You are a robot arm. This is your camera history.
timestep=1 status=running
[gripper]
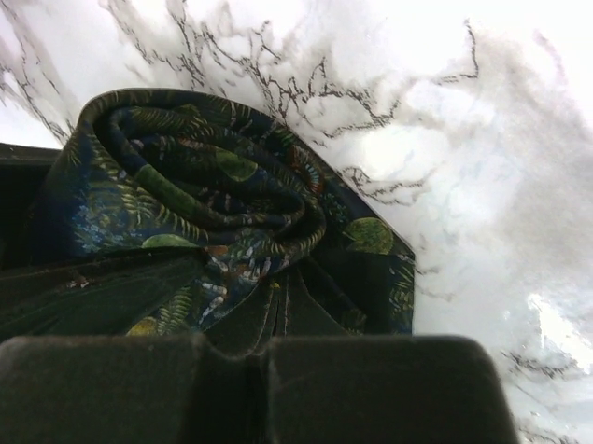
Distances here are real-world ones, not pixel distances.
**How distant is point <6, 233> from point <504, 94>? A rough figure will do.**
0.15 m.

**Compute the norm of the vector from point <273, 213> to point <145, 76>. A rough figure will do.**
0.09 m.

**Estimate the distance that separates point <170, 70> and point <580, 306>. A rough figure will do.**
0.17 m.

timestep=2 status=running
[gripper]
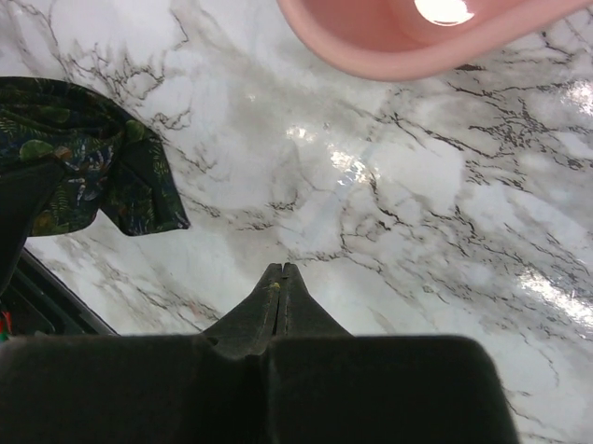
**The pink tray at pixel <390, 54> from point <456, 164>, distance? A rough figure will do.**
0.09 m.

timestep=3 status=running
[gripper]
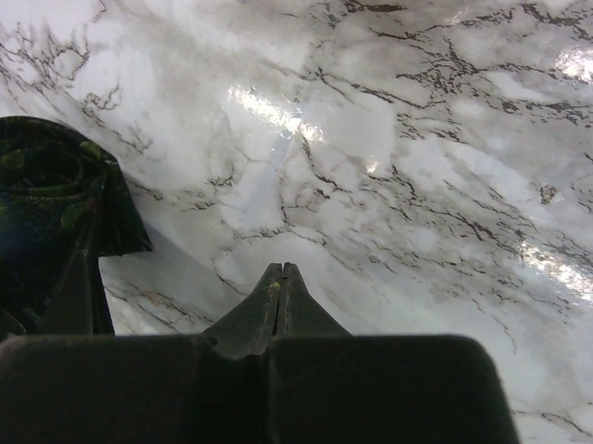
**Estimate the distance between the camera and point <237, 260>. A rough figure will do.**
0.20 m.

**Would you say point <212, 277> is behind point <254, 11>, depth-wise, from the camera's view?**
Yes.

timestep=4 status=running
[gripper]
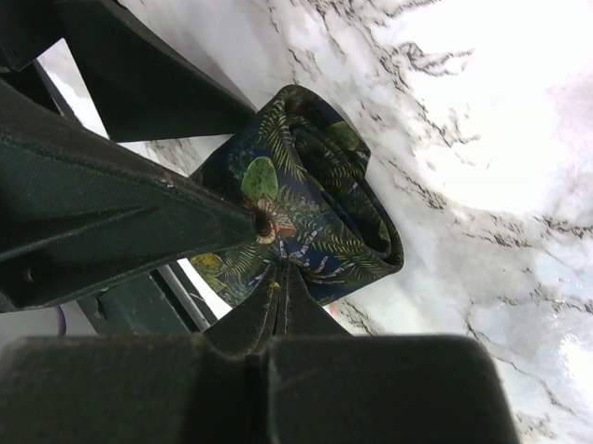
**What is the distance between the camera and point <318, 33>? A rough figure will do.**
0.17 m.

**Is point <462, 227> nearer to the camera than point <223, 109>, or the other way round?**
Point <462, 227>.

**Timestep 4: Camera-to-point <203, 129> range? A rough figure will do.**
0.19 m.

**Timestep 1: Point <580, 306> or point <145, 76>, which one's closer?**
Point <580, 306>.

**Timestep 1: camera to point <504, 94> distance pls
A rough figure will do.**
0.10 m.

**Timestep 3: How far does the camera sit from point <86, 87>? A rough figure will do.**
0.20 m.

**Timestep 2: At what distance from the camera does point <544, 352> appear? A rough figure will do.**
0.16 m.

